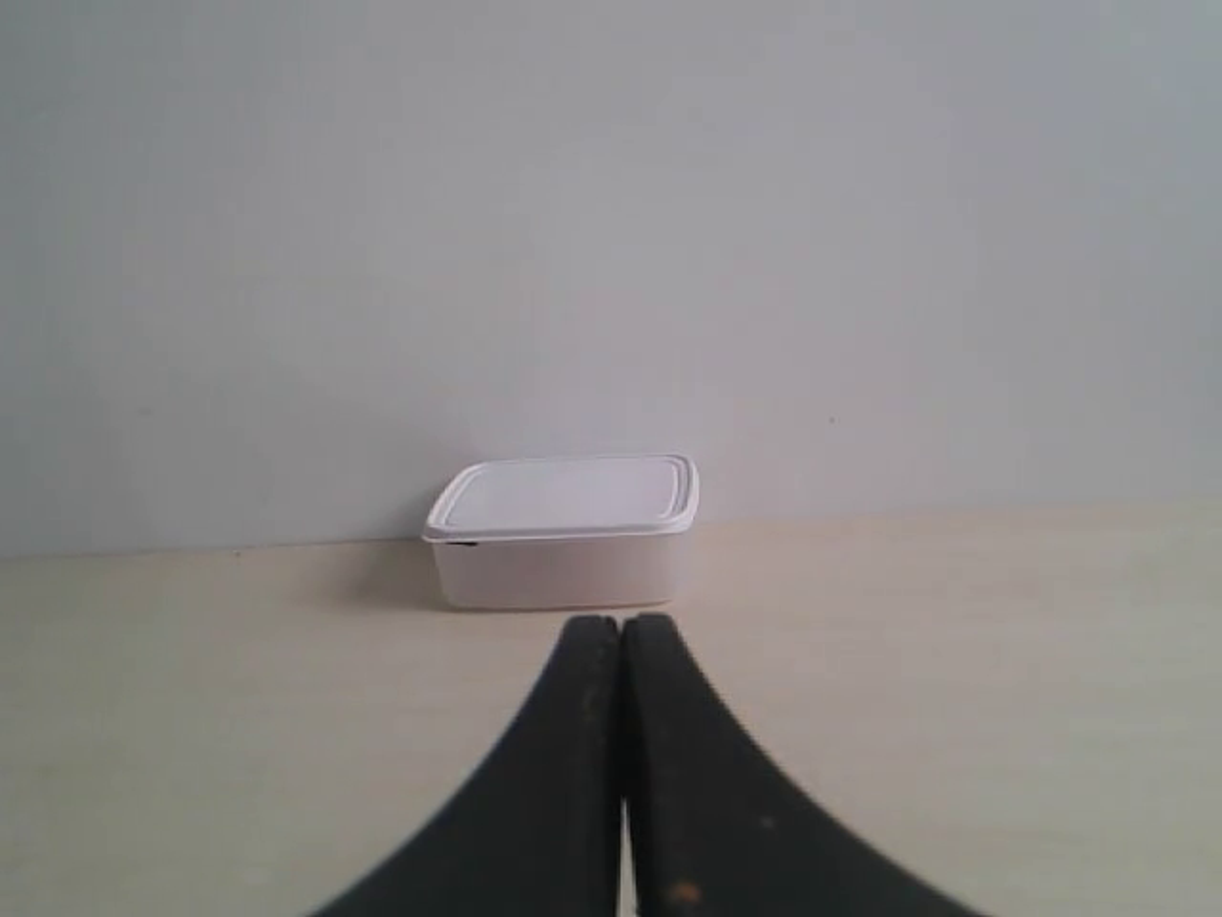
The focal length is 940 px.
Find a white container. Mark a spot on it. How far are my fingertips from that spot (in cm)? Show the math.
Where the fingertips would meet: pixel (620, 685), depth ≈ 12.0 cm
White container: pixel (537, 533), depth ≈ 59.2 cm
Ahead = object depth − fingertip depth = 59.2 − 12.0 = 47.2 cm
Right of the fingertips ≈ -4.6 cm
Down from the fingertips ≈ 3.8 cm
Distance = √(ahead² + right² + down²) = √(47.2² + (-4.6)² + 3.8²) = 47.6 cm
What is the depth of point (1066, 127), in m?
0.589
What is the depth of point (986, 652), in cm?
52.4
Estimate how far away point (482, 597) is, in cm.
61.5
